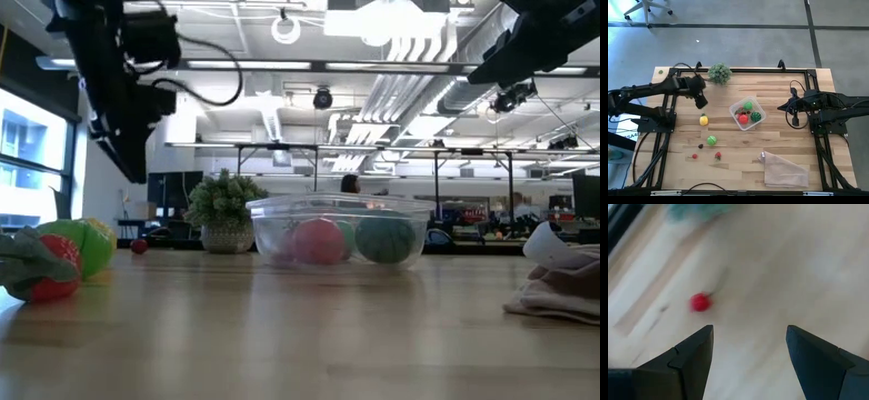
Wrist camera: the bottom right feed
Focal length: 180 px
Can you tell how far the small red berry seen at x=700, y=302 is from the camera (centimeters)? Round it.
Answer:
21 cm
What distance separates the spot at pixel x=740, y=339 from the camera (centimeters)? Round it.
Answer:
22 cm
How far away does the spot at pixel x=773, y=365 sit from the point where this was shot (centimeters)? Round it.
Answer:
21 cm
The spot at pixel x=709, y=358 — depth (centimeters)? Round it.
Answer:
9 cm
